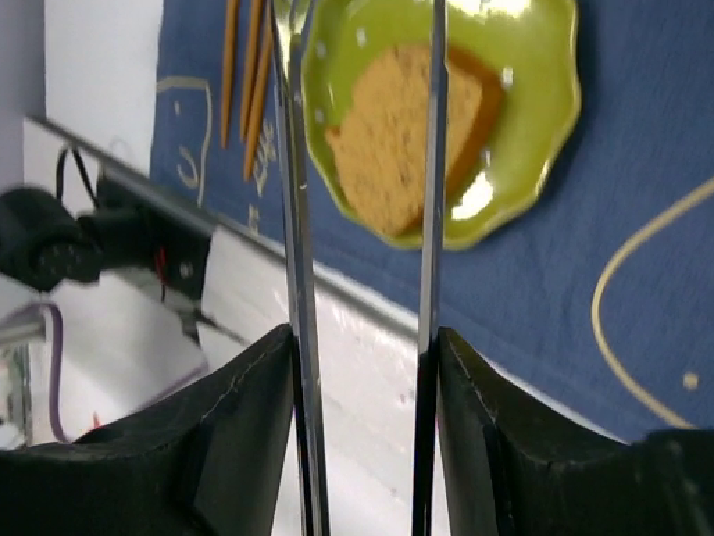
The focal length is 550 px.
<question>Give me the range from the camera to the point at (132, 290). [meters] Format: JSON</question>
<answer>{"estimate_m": 0.645}</answer>
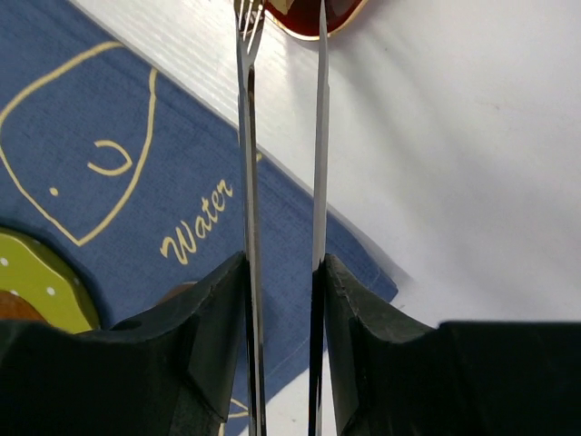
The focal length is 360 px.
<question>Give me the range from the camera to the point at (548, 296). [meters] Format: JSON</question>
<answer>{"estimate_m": 0.258}</answer>
